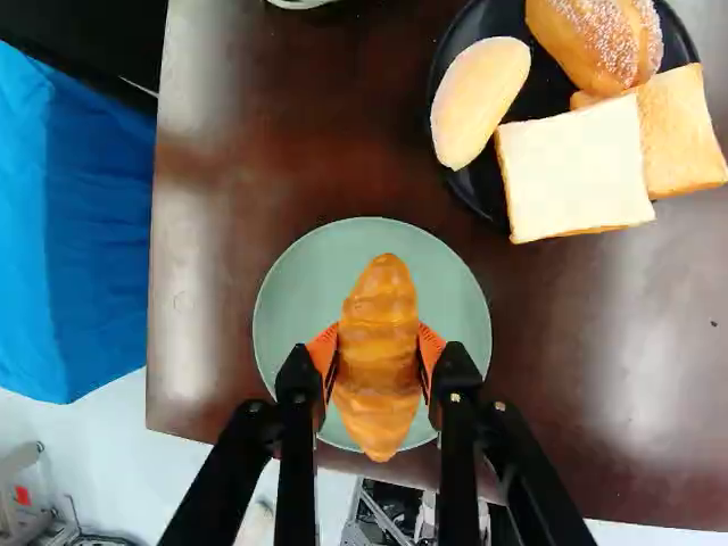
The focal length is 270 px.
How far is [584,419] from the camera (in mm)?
292

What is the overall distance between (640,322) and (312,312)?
350mm

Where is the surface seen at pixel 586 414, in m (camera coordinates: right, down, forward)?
(0.231, 0.141, 0.291)

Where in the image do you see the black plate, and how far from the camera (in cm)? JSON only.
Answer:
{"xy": [476, 192], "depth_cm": 27.6}

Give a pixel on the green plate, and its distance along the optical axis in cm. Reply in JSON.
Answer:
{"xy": [298, 284], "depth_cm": 30.7}

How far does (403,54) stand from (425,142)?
9.4 centimetres

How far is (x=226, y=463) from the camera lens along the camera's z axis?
9.7 centimetres

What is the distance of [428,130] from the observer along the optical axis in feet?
0.929

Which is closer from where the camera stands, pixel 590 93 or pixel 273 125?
pixel 590 93

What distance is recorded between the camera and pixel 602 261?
0.276 metres

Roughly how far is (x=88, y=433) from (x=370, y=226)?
6.211 ft

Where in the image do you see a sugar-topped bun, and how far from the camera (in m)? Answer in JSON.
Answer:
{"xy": [586, 44], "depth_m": 0.208}

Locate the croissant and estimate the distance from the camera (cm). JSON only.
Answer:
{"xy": [381, 303], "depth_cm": 16.3}

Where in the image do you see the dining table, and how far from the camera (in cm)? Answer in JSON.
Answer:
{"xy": [217, 284], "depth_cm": 32.6}

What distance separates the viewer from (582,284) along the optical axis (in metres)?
0.281

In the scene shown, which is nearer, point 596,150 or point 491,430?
point 491,430

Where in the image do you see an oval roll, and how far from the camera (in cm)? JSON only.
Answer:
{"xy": [480, 100], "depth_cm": 22.2}

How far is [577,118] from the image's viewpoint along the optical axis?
9.13 inches

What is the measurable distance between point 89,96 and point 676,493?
4.047 feet

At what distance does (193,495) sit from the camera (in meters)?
0.086

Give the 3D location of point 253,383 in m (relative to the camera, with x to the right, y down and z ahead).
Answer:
(-0.149, 0.122, 0.333)

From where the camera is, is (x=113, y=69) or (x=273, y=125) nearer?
(x=273, y=125)

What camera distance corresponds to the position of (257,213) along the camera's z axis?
0.312 m
